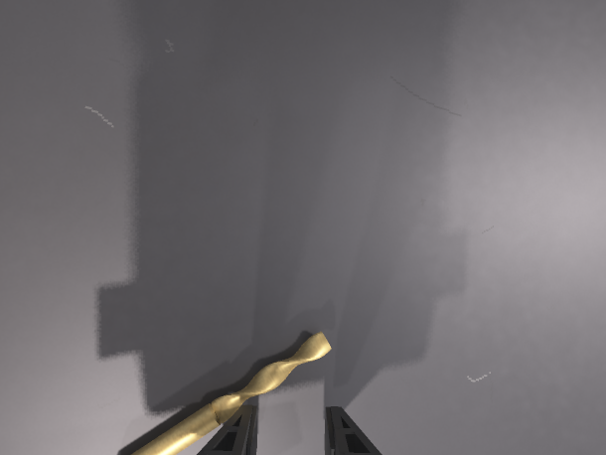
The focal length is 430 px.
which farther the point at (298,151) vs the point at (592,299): the point at (592,299)
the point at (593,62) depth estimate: 14.8 centimeters
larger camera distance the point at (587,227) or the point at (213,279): the point at (587,227)
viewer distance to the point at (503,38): 14.0 centimeters
